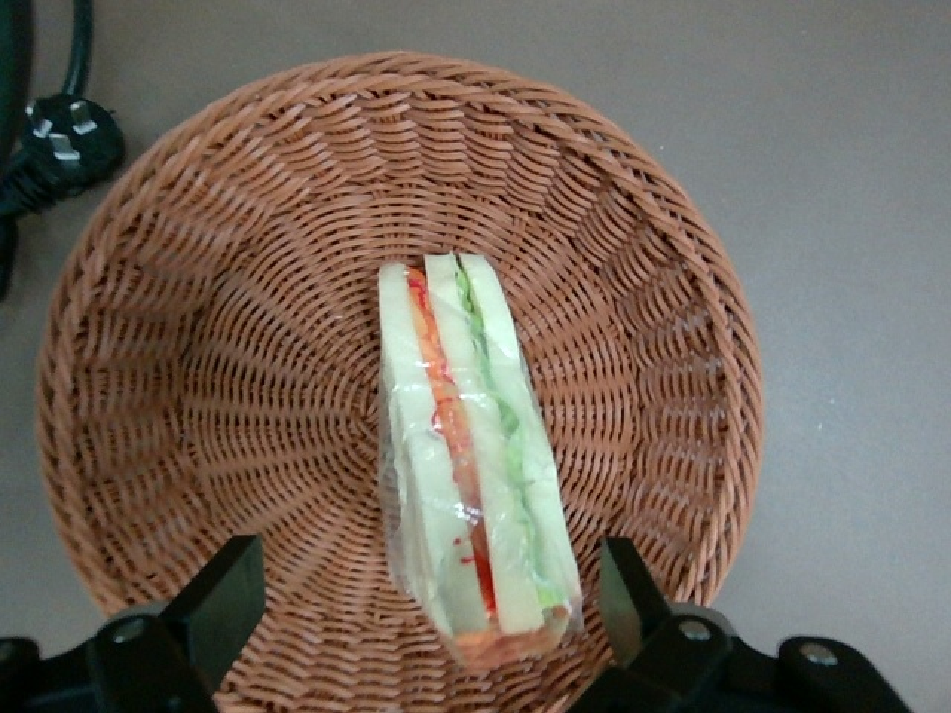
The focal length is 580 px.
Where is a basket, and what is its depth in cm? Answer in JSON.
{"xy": [208, 343], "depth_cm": 26.9}
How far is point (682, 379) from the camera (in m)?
0.25
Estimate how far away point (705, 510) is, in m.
0.24
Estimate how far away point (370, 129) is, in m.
0.24
